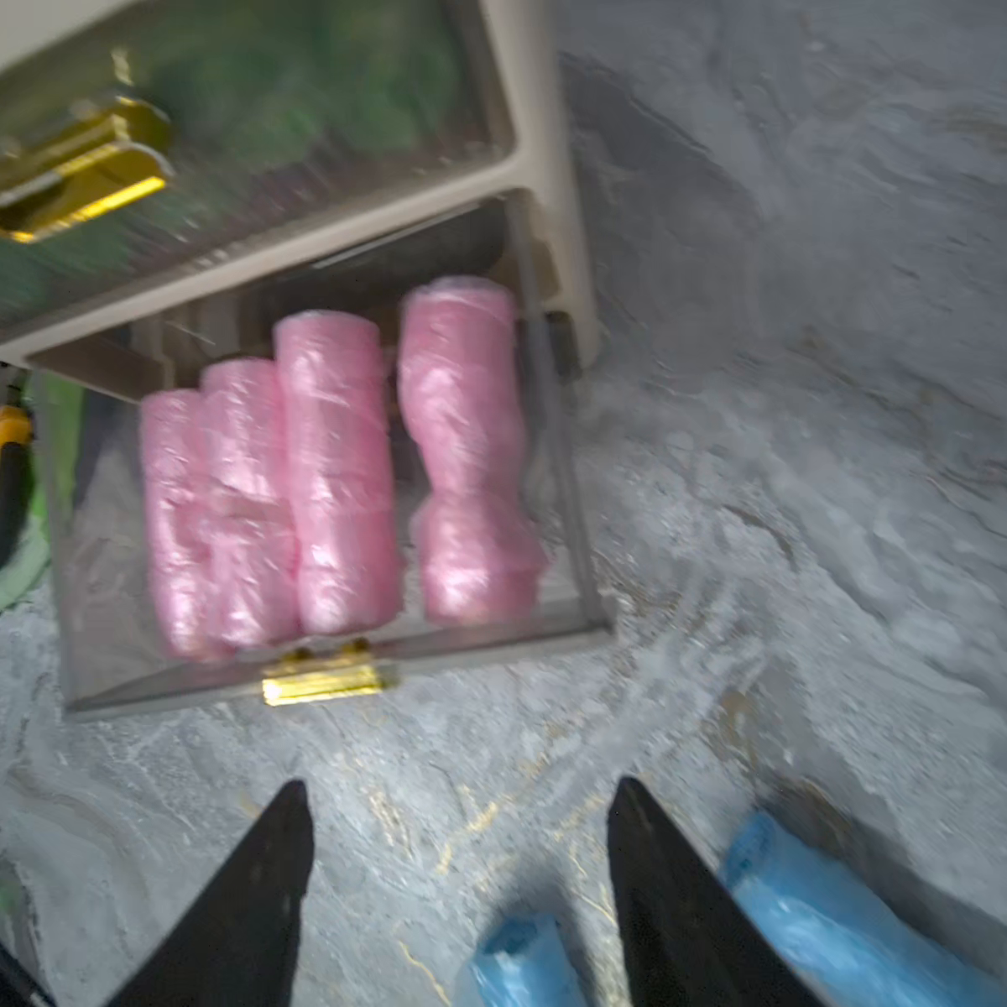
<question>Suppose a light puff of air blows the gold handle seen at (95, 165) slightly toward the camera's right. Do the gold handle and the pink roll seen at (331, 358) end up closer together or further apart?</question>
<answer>closer together</answer>
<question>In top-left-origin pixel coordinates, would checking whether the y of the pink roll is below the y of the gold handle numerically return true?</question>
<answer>no</answer>
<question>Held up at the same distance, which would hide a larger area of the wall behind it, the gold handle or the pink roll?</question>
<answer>the pink roll</answer>
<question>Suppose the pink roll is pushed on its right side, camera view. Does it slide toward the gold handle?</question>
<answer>yes</answer>
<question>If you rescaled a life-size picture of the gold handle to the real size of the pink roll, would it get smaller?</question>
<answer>no</answer>
